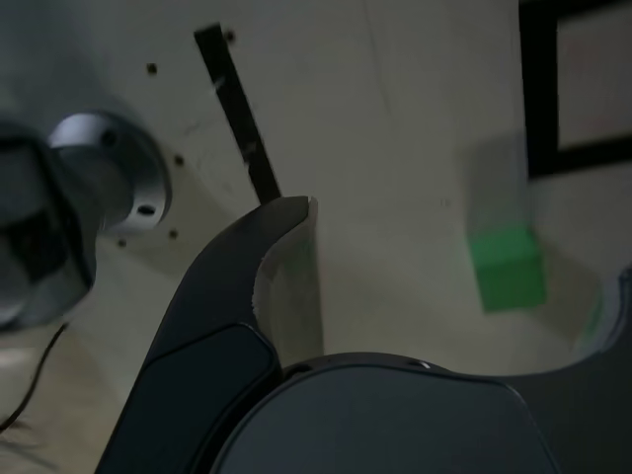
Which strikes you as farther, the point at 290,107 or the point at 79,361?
the point at 79,361

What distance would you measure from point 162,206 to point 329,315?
17.0cm

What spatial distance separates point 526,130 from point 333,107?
0.403ft

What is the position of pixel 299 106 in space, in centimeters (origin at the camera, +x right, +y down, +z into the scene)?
(-0.9, -8.9, 26.1)

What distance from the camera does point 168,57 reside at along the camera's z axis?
0.265 meters

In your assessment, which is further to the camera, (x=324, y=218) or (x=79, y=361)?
(x=79, y=361)

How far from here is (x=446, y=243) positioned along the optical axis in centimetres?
28.7

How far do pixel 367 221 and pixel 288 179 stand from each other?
0.068 m

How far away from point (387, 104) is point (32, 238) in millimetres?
229

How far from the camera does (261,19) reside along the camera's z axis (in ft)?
0.789

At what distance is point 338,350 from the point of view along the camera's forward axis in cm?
36.3

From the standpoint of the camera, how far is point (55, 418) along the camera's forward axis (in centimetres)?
54.8

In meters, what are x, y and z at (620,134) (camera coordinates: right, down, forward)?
(0.184, -0.062, 0.228)

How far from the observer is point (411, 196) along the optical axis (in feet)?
0.902

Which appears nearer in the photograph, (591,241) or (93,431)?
(591,241)

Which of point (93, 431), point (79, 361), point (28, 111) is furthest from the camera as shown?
point (93, 431)

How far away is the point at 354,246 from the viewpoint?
30.5 centimetres

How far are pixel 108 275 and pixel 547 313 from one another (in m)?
0.396

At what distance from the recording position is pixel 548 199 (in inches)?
10.07

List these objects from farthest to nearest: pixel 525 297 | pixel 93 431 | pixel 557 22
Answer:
pixel 93 431 → pixel 525 297 → pixel 557 22

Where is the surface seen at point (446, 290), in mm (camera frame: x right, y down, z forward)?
(107, 42, 306)

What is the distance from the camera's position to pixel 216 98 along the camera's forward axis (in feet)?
0.890

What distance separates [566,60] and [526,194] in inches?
3.22
